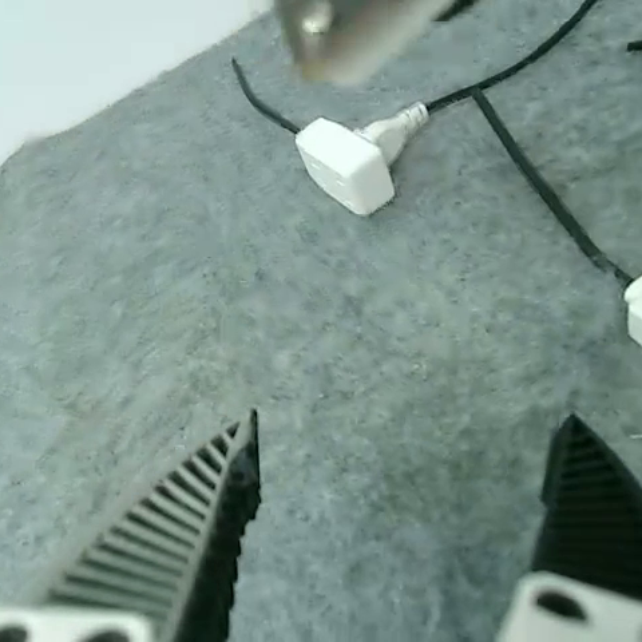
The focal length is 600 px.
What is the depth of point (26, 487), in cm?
26.4
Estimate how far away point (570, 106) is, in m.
0.274
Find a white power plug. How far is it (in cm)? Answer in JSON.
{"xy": [348, 161], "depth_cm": 26.3}
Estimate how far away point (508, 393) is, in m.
0.212
